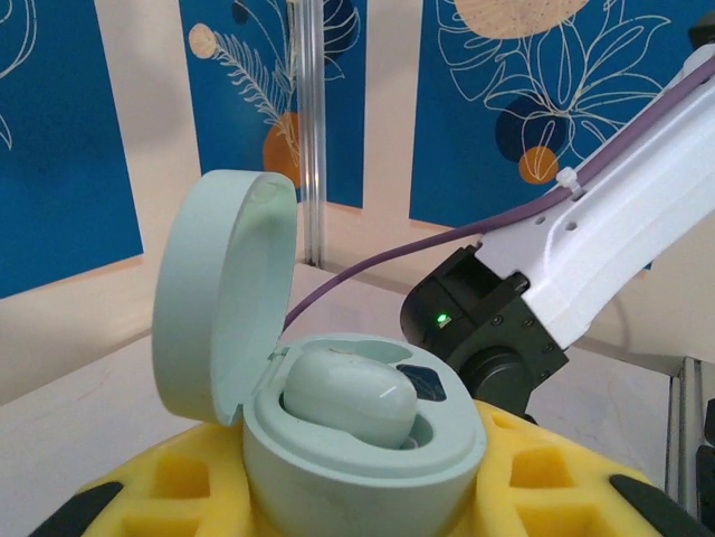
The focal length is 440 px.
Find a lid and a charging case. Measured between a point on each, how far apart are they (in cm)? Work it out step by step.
Lid: at (212, 291), depth ≈ 5.3 cm
Charging case: at (321, 481), depth ≈ 5.4 cm
Offset across the image ≈ 2.7 cm
Depth offset = 5.4 - 5.3 = 0.1 cm
Distance = sqrt(offset across the image^2 + depth offset^2) = sqrt(2.7^2 + 0.1^2) = 2.7 cm
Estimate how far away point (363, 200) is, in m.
0.926
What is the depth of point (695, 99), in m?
0.213
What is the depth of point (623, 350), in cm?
72.0
